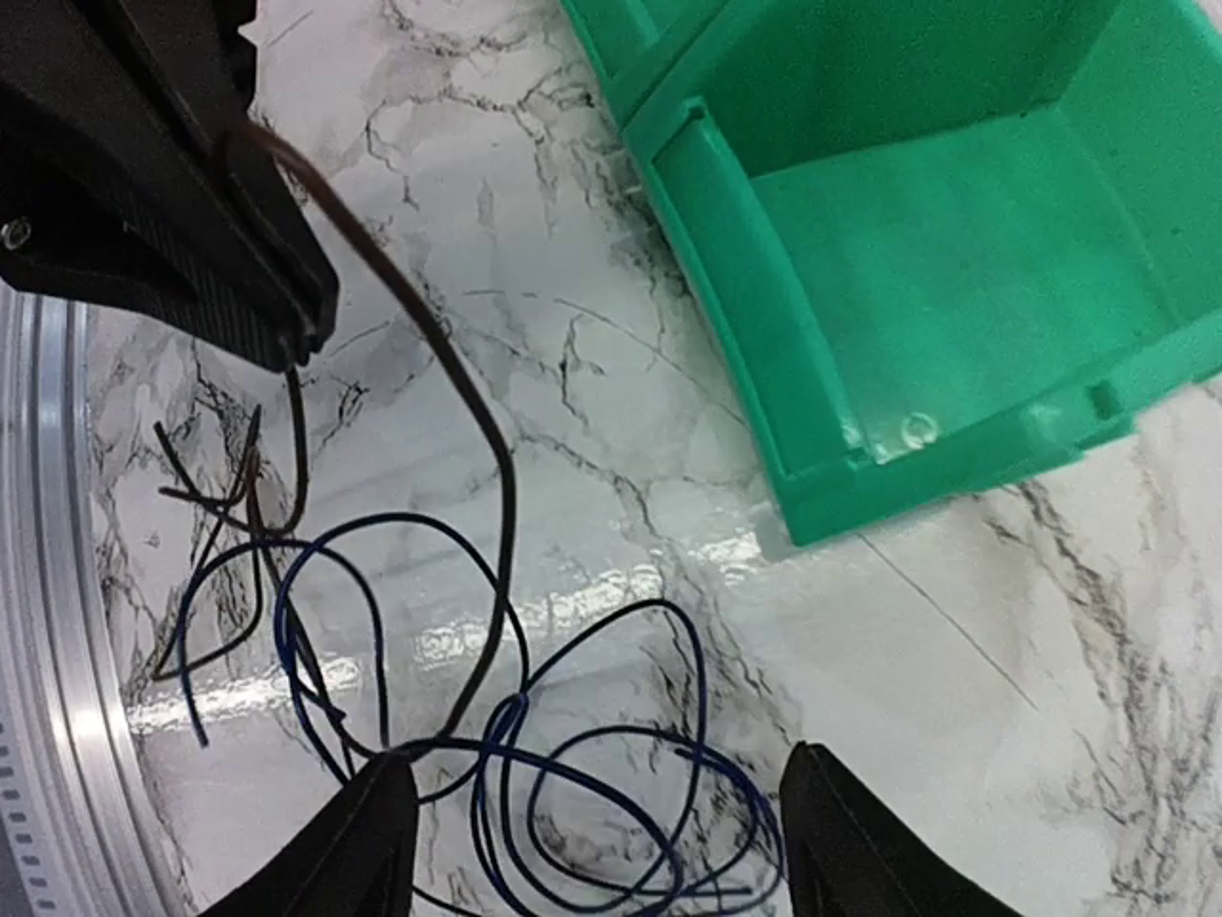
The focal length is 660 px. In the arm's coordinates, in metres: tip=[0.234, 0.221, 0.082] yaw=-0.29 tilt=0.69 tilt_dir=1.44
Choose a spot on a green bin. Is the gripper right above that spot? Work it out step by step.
Green bin: at (940, 211)
Where the gripper would land: (637, 709)
Gap right in the image ≈ 0.102 m
Gap up in the image ≈ 0.143 m
Image right, in the arm's axes = (cos(yaw), sin(yaw)) = (cos(-0.29), sin(-0.29)) = (0.958, -0.286)
Image up, in the arm's axes = (-sin(yaw), cos(yaw)) = (0.286, 0.958)
Move = gap right · image right + gap up · image up = 0.102 · (0.958, -0.286) + 0.143 · (0.286, 0.958) = (0.139, 0.108) m
New position = tip + move = (0.234, 0.221) + (0.139, 0.108) = (0.373, 0.329) m
Distance to move = √(0.139² + 0.108²) = 0.176 m
Lined up (within 0.02 m)? 0.176 ≥ 0.02, so no
